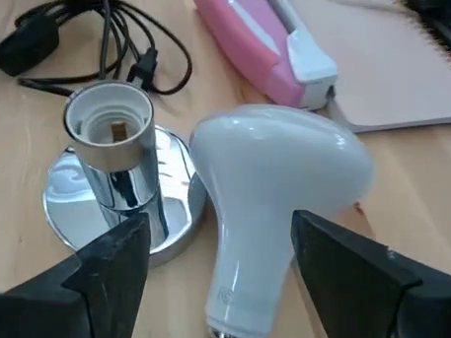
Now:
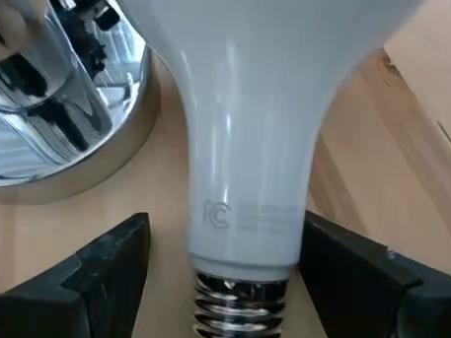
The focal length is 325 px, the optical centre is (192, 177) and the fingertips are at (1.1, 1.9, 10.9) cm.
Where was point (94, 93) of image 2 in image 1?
[163, 215]
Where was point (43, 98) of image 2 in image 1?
[133, 207]
